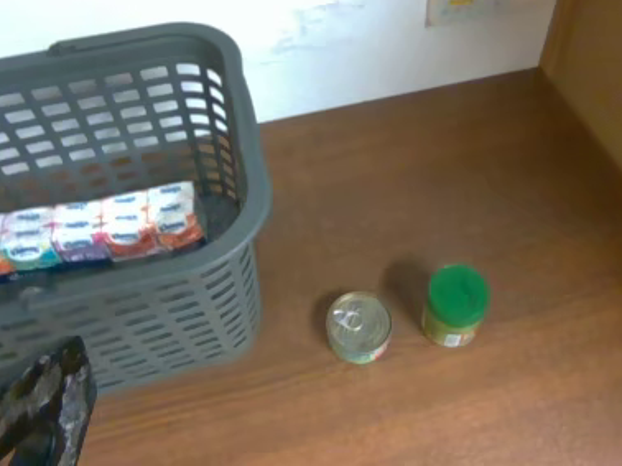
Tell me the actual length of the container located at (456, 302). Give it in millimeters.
approximately 96 millimeters
